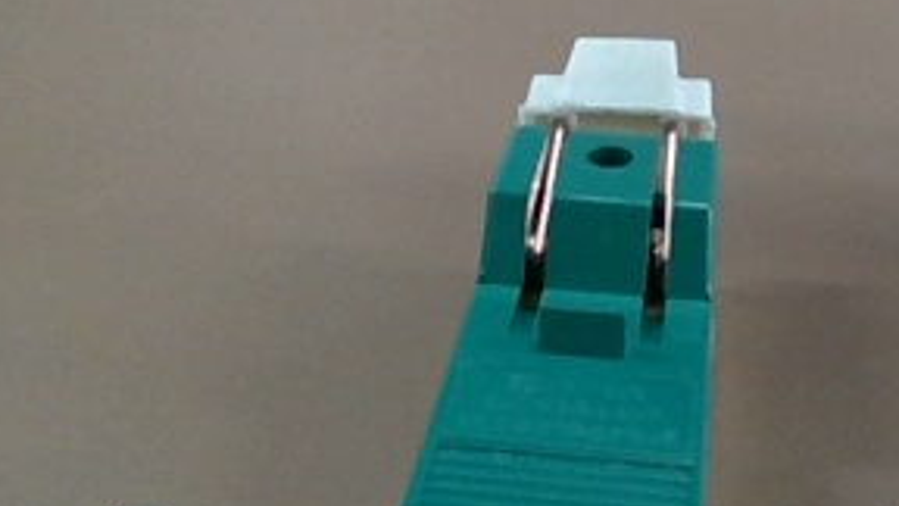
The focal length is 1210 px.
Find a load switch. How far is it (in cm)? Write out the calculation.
Location: (563, 438)
Edges: (443, 385), (709, 398)
Span in the image = sqrt((709 - 443)^2 + (398 - 385)^2) = 266 px
True span: about 4.2 cm
Depth = focal length * true span / span in the image = 1210 * 4.2 / 266 = 19.1 cm
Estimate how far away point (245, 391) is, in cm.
23.9
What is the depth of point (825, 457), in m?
0.229
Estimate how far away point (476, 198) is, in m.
0.310
